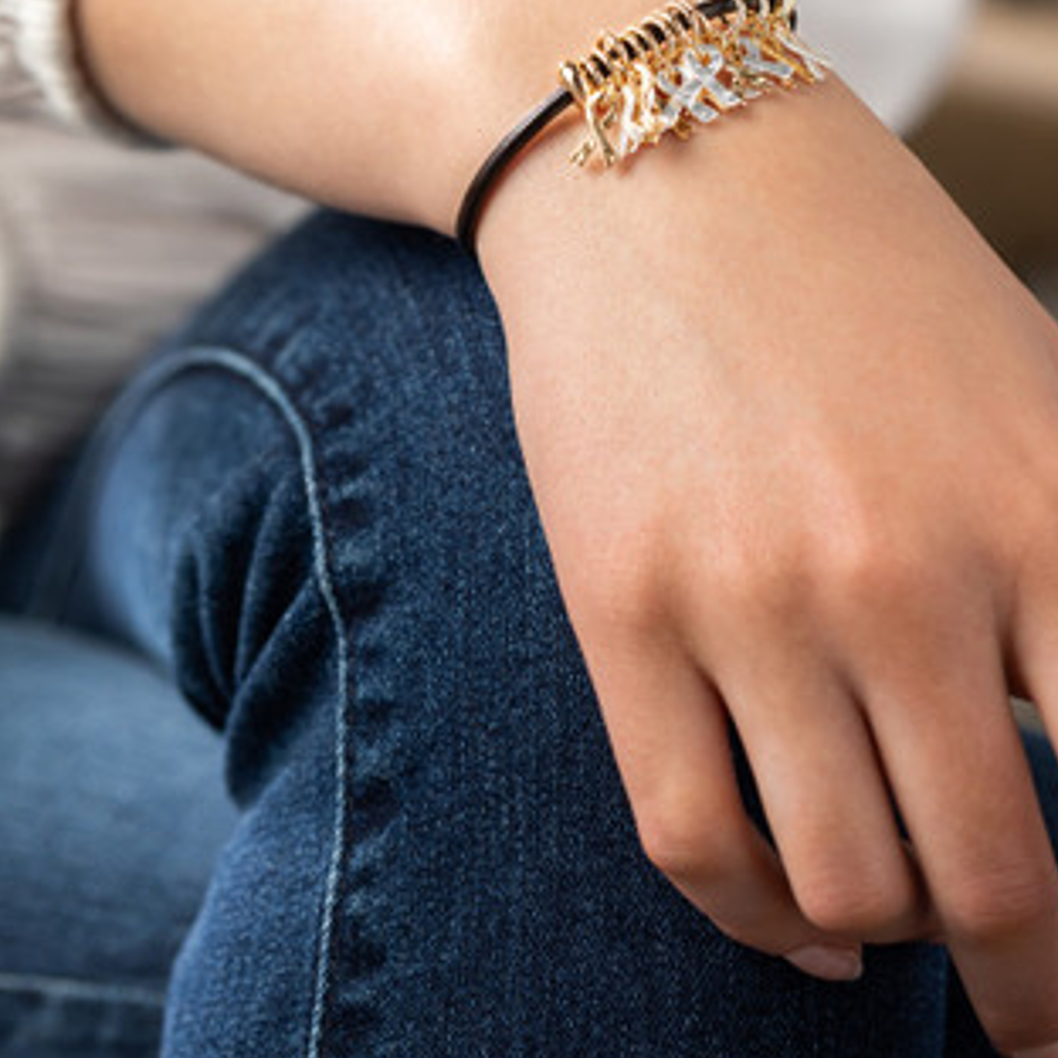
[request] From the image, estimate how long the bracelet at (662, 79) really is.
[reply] 5.7 cm
